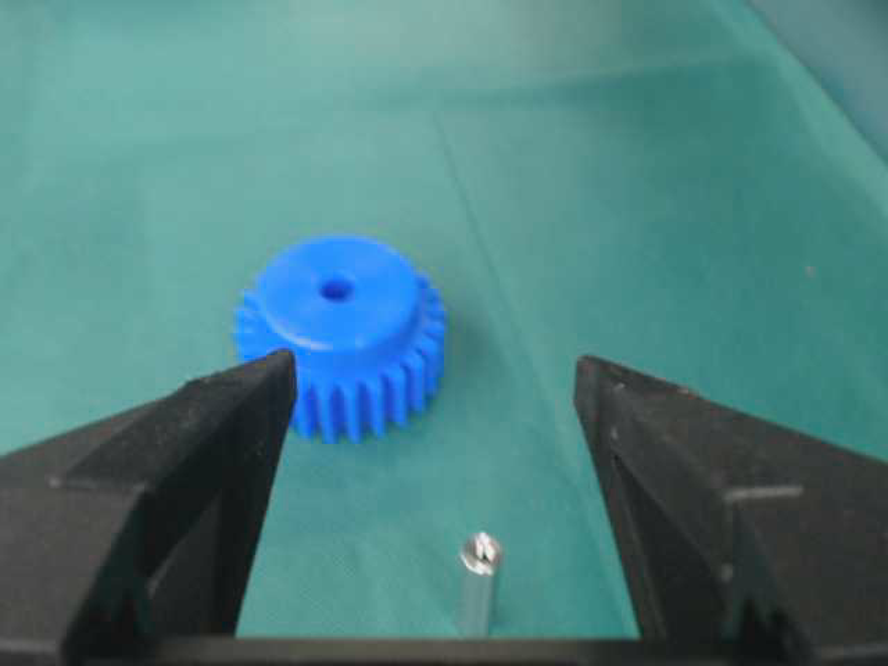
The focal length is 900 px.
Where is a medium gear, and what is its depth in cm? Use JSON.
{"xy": [340, 301], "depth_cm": 34.3}
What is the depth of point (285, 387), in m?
0.159
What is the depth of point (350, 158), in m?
0.457
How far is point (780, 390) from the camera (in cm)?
35.7
